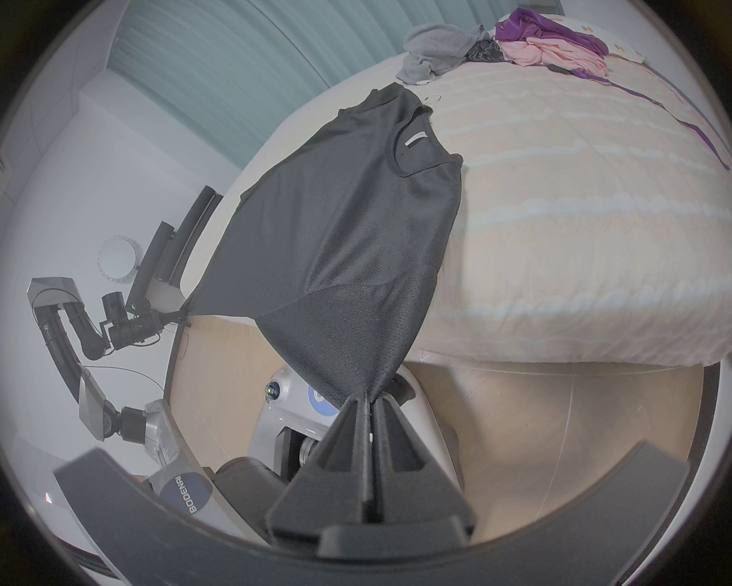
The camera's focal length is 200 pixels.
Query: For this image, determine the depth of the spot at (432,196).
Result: Approximately 0.16 metres.
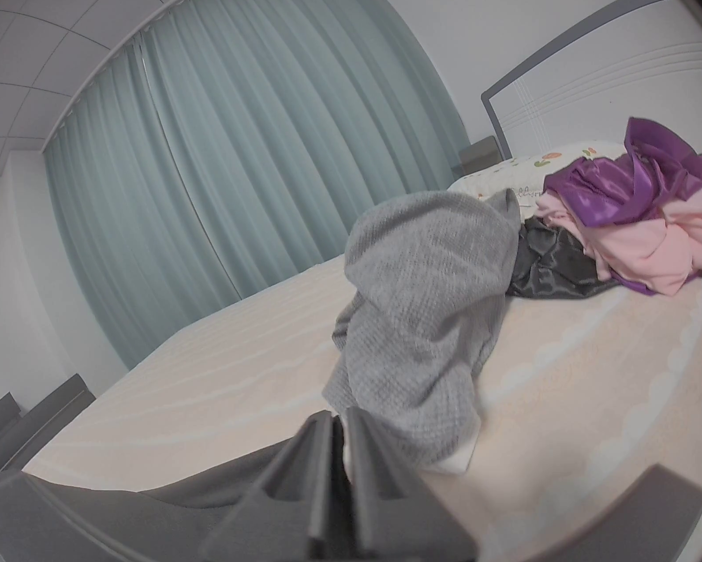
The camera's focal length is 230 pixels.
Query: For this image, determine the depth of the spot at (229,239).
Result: Approximately 1.29 metres.
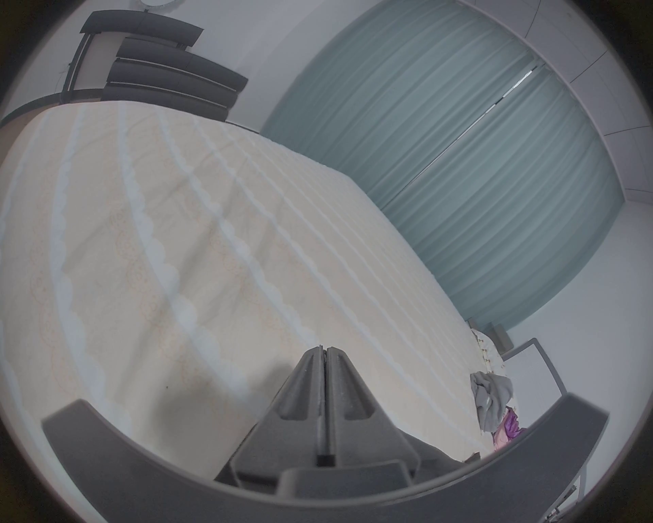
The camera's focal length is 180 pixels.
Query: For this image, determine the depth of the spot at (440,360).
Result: Approximately 0.34 metres.
